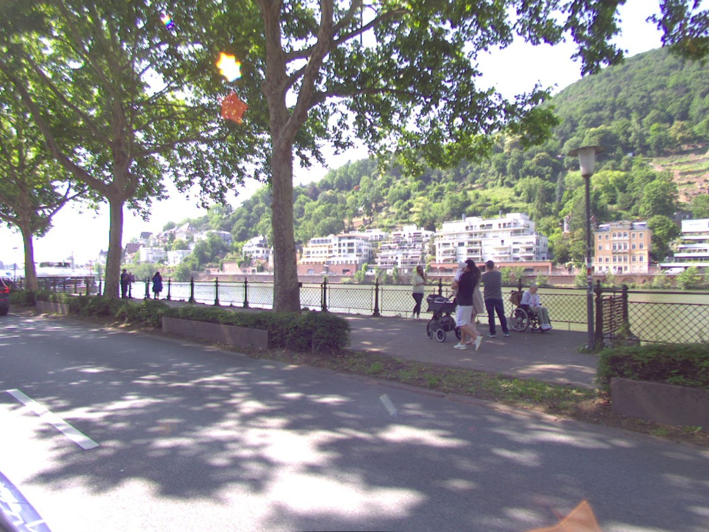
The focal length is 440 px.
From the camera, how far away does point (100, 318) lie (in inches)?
578

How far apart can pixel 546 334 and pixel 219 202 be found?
73.5 ft

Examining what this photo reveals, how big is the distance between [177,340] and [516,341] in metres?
7.68

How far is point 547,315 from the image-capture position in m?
10.8

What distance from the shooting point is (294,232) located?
1178cm

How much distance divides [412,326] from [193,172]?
16889 millimetres

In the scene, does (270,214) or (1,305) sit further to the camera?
(1,305)

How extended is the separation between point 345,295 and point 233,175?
1210 cm

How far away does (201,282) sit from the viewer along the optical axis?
21552 mm

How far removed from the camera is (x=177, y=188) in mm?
27285

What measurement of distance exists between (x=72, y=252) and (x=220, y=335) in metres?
73.7

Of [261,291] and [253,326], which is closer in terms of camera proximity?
[253,326]

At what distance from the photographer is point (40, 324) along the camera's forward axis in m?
14.3

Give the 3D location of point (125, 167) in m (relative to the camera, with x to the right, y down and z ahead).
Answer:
(-9.65, -4.03, 18.48)

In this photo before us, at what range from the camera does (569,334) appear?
10396 millimetres

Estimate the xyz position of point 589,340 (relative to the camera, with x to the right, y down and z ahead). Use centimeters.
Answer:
(496, 154, 943)

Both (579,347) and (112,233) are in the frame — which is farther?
(112,233)

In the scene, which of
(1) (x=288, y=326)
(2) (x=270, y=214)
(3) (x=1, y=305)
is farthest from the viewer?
(3) (x=1, y=305)

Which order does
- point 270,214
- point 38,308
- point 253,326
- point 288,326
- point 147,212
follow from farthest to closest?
point 147,212, point 38,308, point 270,214, point 253,326, point 288,326

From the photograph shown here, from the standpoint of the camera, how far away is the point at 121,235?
1993cm

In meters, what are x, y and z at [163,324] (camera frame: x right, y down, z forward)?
(-5.02, 1.49, 11.54)

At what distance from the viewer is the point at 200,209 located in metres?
25.5

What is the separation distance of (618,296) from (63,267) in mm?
88915
